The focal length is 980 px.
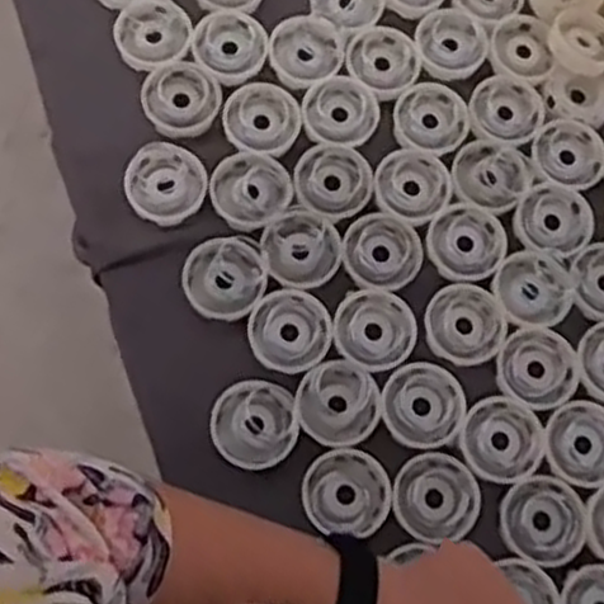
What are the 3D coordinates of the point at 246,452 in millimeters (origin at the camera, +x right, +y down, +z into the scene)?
(-39, 106, 705)

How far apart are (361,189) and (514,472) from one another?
9.28 inches

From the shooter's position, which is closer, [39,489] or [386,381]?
[39,489]

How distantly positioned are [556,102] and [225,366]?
0.33 meters

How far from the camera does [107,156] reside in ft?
2.46

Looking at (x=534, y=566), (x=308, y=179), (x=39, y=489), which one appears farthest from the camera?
(x=308, y=179)

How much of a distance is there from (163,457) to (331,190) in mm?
237

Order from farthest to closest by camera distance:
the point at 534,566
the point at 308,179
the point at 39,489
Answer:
the point at 308,179
the point at 534,566
the point at 39,489

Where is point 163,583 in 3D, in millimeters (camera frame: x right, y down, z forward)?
(-63, 128, 457)

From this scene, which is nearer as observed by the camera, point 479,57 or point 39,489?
point 39,489

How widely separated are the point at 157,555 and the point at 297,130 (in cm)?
40.4

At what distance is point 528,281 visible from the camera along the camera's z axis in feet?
2.40

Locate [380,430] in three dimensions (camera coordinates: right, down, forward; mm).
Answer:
(56, 92, 710)

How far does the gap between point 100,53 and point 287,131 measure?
15.9 centimetres

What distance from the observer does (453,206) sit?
0.75m

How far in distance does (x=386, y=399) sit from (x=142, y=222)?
23.0cm

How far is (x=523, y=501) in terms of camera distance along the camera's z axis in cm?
69.4

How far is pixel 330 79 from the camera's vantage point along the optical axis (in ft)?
2.54

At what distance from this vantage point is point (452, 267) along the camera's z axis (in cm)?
74.8

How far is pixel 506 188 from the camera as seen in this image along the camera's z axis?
0.75 metres

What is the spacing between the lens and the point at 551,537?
0.69m

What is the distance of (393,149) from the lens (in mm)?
763

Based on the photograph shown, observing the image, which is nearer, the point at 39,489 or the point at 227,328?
the point at 39,489
